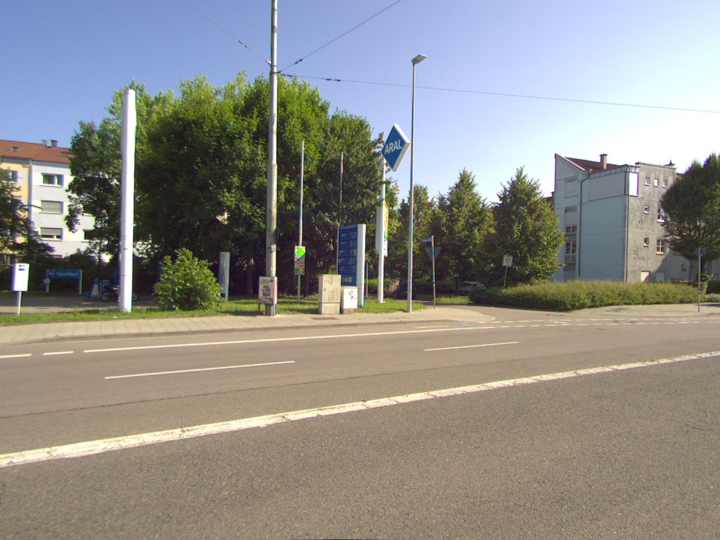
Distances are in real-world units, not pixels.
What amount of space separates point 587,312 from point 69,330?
20.6m

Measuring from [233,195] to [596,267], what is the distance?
35.2 meters

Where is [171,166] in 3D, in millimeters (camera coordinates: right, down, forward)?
(-8898, -4678, 20559)

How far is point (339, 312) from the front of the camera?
16.0m

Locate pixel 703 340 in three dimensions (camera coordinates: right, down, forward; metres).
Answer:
(8.36, 1.66, 11.13)

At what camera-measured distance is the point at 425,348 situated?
9.31 metres

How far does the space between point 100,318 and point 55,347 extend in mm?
3704

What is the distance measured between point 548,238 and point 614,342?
20214 mm

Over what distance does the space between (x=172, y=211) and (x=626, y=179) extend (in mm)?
37213

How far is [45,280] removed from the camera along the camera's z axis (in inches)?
1104

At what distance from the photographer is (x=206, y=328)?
11843mm

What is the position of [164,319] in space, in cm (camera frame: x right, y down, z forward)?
(-566, 139, 1263)

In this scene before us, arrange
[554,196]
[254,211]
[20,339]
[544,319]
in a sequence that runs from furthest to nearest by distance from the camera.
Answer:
[554,196] > [254,211] > [544,319] > [20,339]

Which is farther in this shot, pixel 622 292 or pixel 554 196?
pixel 554 196

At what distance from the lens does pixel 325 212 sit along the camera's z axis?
828 inches

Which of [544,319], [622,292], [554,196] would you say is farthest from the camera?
[554,196]

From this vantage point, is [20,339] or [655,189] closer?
[20,339]

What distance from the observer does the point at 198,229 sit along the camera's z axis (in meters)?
22.5

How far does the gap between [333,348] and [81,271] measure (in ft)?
93.3

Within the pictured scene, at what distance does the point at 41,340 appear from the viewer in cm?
979

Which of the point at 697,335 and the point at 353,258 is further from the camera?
the point at 353,258

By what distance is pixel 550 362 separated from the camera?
7864 mm

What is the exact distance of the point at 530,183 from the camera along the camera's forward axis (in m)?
30.4
